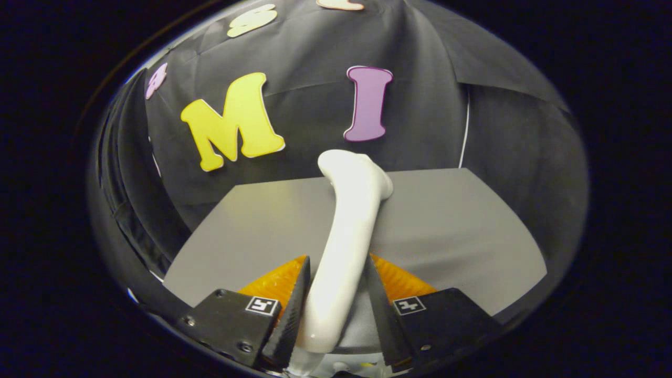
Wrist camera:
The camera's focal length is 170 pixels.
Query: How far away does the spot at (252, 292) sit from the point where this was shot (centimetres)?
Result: 7.6 centimetres
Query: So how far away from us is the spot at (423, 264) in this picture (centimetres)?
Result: 12.1 centimetres
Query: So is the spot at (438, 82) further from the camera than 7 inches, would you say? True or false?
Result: true
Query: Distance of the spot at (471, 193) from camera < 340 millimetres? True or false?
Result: true
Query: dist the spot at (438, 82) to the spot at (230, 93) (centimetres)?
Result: 63.4 centimetres
